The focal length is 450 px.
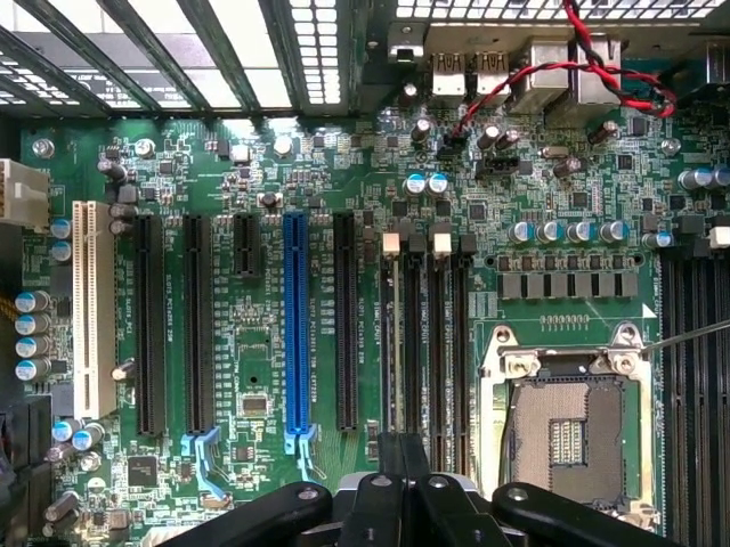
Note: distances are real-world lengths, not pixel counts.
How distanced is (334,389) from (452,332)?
0.056 meters

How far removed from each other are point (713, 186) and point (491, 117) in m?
0.102

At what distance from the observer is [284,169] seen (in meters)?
0.193

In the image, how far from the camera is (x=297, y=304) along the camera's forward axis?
18.5cm

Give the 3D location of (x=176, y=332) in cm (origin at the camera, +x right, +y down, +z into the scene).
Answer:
(-7.9, 2.3, 18.9)

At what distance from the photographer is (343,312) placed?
0.606 feet

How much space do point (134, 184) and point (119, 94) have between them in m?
0.036

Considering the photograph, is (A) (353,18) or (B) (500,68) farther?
(B) (500,68)

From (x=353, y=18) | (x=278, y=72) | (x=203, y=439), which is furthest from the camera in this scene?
(x=203, y=439)

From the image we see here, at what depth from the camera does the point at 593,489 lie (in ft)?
0.637

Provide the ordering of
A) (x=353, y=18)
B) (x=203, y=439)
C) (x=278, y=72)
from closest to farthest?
1. (x=353, y=18)
2. (x=278, y=72)
3. (x=203, y=439)

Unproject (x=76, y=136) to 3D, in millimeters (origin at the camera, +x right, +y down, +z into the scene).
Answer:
(-122, -61, 189)

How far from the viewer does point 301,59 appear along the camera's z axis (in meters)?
0.145

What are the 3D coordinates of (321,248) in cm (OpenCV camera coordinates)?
(-1.8, -1.3, 19.3)

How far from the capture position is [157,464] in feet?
0.621

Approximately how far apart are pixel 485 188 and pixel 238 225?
0.106 m

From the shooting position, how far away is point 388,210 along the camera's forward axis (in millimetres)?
194

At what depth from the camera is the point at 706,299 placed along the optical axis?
196 mm

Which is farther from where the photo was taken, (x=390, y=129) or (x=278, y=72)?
(x=390, y=129)

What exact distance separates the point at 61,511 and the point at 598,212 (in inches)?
10.15

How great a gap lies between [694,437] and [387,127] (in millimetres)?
193

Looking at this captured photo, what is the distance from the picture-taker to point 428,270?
192 millimetres

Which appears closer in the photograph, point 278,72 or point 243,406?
point 278,72
